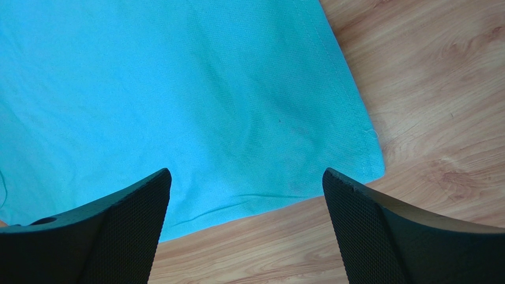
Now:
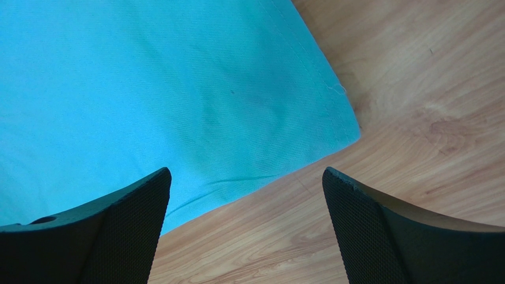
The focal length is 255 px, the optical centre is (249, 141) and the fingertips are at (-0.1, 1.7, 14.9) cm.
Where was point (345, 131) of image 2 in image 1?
[372, 169]
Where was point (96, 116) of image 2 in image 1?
[148, 120]
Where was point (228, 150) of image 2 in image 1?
[264, 169]
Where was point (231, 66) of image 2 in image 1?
[283, 100]
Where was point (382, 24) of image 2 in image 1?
[415, 87]
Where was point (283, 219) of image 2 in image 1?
[301, 237]
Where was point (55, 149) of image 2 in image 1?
[100, 143]
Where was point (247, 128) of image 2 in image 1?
[285, 153]
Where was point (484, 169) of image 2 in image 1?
[484, 217]
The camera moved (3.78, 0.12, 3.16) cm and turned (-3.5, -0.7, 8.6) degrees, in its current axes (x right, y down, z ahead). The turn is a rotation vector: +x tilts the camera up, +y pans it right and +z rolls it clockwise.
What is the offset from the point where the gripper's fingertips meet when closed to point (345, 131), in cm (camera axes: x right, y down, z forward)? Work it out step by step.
Same point in image 1: (372, 169)
Lens distortion: small
Without the rotation = (372, 169) rotated by (3.5, 0.7, -8.6) degrees = (377, 135)
Shift in x = 377 - 345 = 32 px
Pixels from centre = 377 - 249 = 128 px
Depth = (focal length * move right - pixels from centre * move ahead) / shift = (255 * 3.78 - 128 * 3.16) / 32 = (963.9 - 404.48) / 32 = 559.42 / 32 = 17.5 cm
Right of the camera = (x - centre x) * depth / focal length = (345 - 249) * 17.5 / 255 = 6.6 cm
Down from the camera = (y - centre y) * depth / focal length = (131 - 141) * 17.5 / 255 = -0.7 cm
Offset = (right, down, depth) - fingertips = (6.6, -0.7, 17.5) - (-0.1, 1.7, 14.9) = (6.7, -2.4, 2.6) cm
Between the fingers? no
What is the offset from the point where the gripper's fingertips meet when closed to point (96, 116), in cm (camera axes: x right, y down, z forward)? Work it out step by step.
Same point in image 1: (148, 120)
Lens distortion: small
Without the rotation = (148, 120) rotated by (3.5, 0.7, -8.6) degrees = (148, 120)
Shift in x = 148 - 96 = 52 px
Pixels from centre = 148 - 249 = -101 px
Depth = (focal length * move right - pixels from centre * move ahead) / shift = (255 * 3.78 - (-101) * 3.16) / 52 = (963.9 - (-319.16)) / 52 = 1283.06 / 52 = 24.7 cm
Right of the camera = (x - centre x) * depth / focal length = (96 - 249) * 24.7 / 255 = -14.8 cm
Down from the camera = (y - centre y) * depth / focal length = (116 - 141) * 24.7 / 255 = -2.4 cm
Offset = (right, down, depth) - fingertips = (-14.8, -2.4, 24.7) - (-0.1, 1.7, 14.9) = (-14.7, -4.1, 9.8) cm
Between the fingers? no
